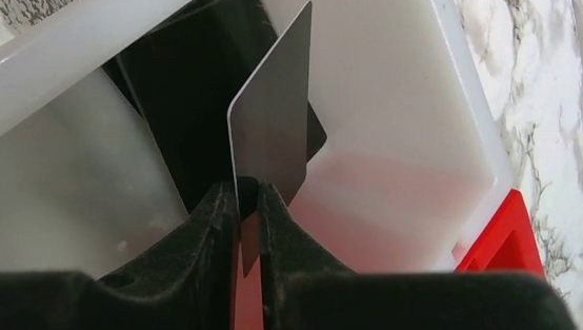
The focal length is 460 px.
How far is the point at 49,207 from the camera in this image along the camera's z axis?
142 mm

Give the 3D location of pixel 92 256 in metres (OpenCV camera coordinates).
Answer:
(-0.068, 0.031, 0.154)

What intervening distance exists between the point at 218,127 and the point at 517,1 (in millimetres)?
223

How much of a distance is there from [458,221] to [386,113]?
43 millimetres

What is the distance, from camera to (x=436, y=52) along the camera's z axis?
127mm

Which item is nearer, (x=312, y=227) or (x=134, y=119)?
(x=134, y=119)

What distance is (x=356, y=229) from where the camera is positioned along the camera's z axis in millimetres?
167

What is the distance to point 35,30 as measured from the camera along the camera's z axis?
0.221ft

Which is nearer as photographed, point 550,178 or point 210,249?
point 210,249

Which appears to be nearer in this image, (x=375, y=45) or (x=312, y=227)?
(x=375, y=45)

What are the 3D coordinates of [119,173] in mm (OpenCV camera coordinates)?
(-59, 3, 154)

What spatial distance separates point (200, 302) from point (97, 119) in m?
0.094

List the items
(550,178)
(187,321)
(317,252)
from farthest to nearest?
(550,178), (317,252), (187,321)

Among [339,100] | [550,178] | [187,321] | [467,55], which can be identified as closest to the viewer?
[187,321]

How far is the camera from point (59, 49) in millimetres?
69

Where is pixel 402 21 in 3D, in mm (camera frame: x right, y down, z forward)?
(31, -40, 128)

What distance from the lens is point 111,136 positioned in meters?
0.150

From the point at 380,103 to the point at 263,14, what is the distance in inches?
2.20

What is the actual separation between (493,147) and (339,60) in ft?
0.188

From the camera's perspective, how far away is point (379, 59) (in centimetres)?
14.5

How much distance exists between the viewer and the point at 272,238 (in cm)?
9.6

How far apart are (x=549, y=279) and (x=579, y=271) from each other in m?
0.052

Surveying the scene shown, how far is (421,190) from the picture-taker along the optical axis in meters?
0.163
